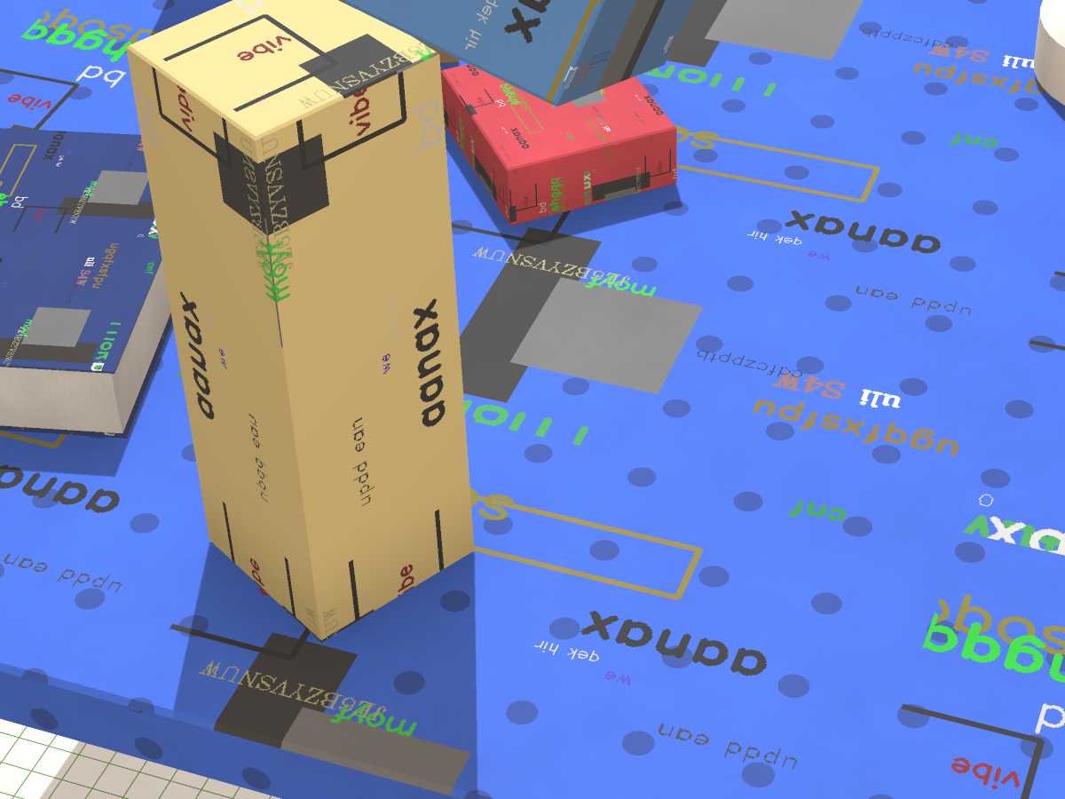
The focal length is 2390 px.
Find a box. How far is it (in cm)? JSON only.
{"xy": [311, 296], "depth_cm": 72.7}
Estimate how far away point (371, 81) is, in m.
0.70
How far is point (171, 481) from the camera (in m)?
0.88
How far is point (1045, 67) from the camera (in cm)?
104.3
